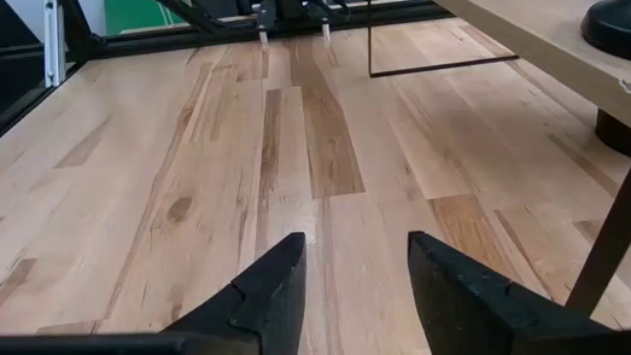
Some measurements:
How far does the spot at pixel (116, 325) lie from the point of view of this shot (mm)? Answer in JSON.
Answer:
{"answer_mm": 243}
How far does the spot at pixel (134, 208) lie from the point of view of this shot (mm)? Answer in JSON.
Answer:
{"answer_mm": 337}
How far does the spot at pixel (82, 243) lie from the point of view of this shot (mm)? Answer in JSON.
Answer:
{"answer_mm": 308}
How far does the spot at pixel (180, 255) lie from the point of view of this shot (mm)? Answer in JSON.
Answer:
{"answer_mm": 286}
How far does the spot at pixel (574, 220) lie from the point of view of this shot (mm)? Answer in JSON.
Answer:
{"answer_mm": 272}
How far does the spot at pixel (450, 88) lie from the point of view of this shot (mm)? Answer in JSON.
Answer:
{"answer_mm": 461}
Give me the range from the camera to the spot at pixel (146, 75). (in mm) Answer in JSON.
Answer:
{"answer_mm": 600}
